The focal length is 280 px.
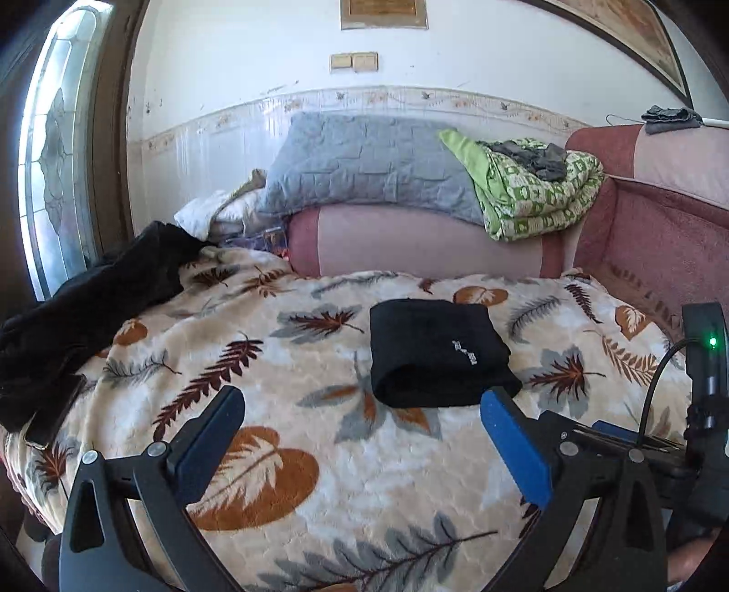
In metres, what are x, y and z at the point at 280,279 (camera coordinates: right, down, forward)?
(-0.204, -0.063, 0.671)

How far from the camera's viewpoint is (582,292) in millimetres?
558

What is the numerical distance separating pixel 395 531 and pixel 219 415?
0.17 meters

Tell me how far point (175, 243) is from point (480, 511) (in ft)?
2.77

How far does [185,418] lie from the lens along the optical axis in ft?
0.84

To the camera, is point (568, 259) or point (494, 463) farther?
point (568, 259)

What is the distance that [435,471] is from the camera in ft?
0.70

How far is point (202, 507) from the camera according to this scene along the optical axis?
0.536 ft

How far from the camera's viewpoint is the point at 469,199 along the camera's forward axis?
0.63 metres

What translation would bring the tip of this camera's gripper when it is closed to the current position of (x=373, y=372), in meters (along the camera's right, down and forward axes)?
(0.012, 0.039, 0.170)

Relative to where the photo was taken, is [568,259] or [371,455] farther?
[568,259]

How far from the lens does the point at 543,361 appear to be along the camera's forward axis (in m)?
0.35

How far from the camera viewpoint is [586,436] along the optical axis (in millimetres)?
99

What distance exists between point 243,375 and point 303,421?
118 mm

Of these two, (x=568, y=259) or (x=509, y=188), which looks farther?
(x=568, y=259)

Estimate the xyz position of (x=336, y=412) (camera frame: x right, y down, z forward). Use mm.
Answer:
(-29, 116, 288)

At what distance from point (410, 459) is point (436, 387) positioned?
0.09 meters

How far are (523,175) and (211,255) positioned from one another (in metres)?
0.86

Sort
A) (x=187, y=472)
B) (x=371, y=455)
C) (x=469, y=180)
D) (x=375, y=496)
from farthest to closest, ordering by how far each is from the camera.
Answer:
(x=469, y=180)
(x=371, y=455)
(x=375, y=496)
(x=187, y=472)

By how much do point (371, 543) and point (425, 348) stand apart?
215 millimetres

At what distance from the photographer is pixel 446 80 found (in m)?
0.71

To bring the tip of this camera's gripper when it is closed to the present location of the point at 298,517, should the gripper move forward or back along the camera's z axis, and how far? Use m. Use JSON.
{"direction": "forward", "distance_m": 0.041}

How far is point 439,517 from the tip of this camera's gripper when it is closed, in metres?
0.15

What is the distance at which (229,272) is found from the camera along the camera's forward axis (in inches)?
25.48

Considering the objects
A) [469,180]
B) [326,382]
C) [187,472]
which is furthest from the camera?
[469,180]

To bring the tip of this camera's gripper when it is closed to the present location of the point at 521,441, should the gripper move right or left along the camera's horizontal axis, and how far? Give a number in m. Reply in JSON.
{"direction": "right", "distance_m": 0.052}

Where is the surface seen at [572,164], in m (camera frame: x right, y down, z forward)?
(0.576, -0.389, 0.538)
